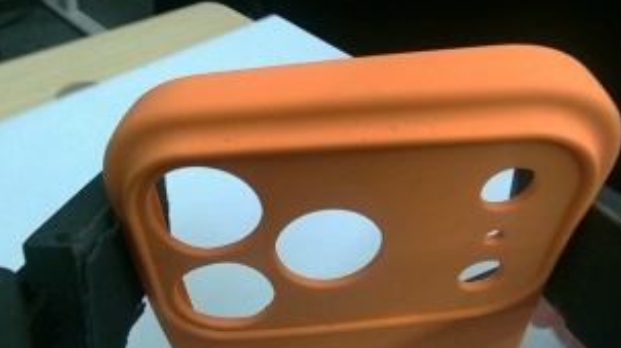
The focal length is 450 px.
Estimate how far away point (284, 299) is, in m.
0.079
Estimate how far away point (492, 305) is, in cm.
8.3
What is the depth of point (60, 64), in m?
0.417
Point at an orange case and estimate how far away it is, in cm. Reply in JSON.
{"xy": [379, 134], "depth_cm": 5.8}
